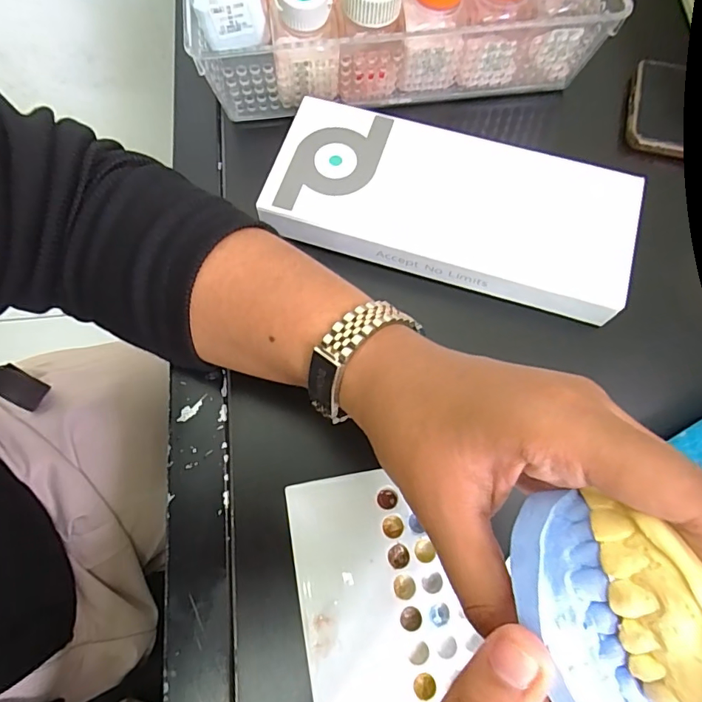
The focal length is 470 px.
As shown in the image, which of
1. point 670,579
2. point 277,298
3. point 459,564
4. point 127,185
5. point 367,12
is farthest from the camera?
point 367,12

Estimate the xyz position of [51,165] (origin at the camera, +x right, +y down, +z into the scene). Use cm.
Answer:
(-14.2, -8.7, 22.1)

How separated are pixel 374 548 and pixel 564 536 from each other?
0.409 ft

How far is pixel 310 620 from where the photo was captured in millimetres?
223

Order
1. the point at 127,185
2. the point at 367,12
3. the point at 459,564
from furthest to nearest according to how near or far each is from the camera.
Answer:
the point at 367,12 > the point at 127,185 > the point at 459,564

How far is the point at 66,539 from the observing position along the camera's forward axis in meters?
0.356

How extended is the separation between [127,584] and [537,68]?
48.8 cm

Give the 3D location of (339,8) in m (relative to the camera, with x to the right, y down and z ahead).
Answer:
(-0.007, -0.206, 0.282)

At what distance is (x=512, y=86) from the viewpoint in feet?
1.064

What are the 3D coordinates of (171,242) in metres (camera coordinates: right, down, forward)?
(-0.081, -0.049, 0.211)

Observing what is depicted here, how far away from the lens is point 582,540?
12.5 centimetres

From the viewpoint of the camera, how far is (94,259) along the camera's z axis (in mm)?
221

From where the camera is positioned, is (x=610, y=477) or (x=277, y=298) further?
(x=277, y=298)

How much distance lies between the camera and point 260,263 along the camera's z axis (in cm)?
20.3

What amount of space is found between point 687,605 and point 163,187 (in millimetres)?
252

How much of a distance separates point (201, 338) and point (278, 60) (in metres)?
0.181

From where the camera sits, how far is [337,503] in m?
0.240

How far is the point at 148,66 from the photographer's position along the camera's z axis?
1.809ft

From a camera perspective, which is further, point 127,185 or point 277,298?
point 127,185

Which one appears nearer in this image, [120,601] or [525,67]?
[525,67]

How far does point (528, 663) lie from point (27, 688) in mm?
322

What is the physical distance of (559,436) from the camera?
125mm

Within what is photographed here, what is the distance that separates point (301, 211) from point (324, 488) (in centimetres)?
15.8
